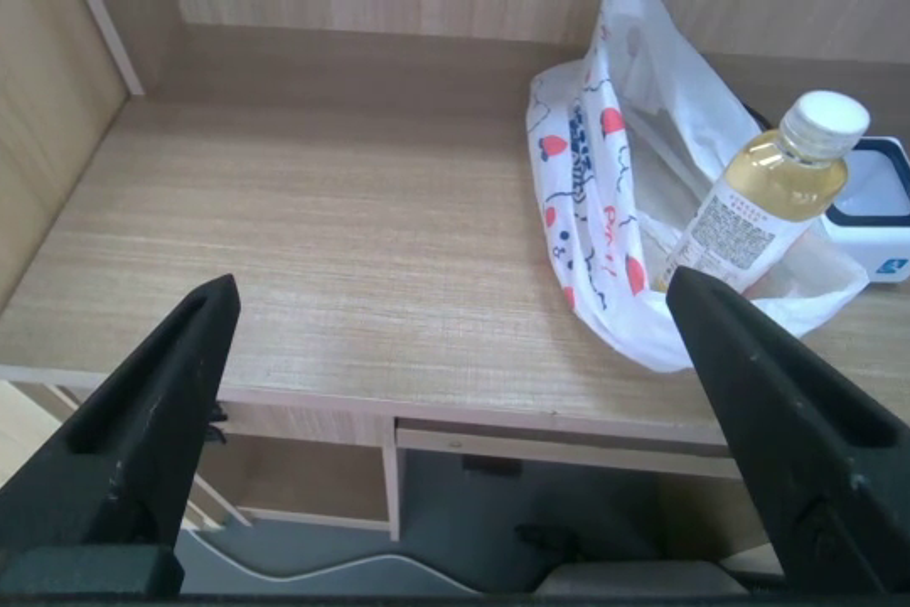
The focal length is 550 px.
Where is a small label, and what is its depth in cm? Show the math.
Position in the image: (738, 238)
Edge pixels: (692, 223), (766, 270)
Apparent size = sqrt((766 - 692)^2 + (270 - 223)^2) = 88 px
True size ≈ 5.8 cm
Distance from the camera = focal length * true size / apparent size = 550 * 5.8 / 88 = 36.2 cm
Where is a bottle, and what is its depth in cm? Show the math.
Position in the image: (782, 179)
Edge pixels: (728, 166), (800, 234)
Apparent size = sqrt((800 - 728)^2 + (234 - 166)^2) = 99 px
True size ≈ 6.3 cm
Distance from the camera = focal length * true size / apparent size = 550 * 6.3 / 99 = 35.0 cm
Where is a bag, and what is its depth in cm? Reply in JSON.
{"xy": [641, 125], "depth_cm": 52.0}
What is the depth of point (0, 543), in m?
0.07
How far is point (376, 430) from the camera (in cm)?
49.9
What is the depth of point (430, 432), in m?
0.49
